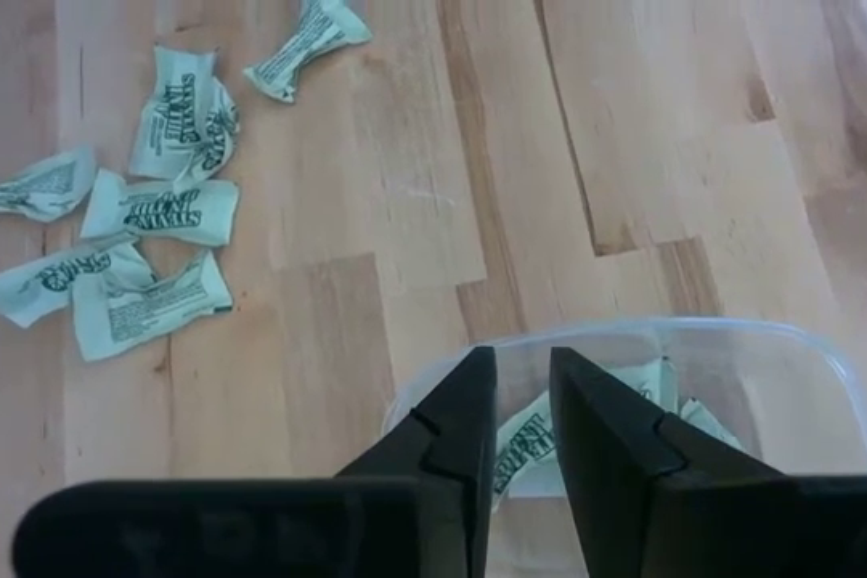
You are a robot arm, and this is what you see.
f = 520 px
gripper advance to level with the green packet at [24, 294]: 8.8 centimetres
fingers-to-green-white packet at [150, 211] vertical offset, gripper frame: up by 0.9 centimetres
the green-white packet at [150, 211] offset from fingertips along pointing direction: 11.8 centimetres
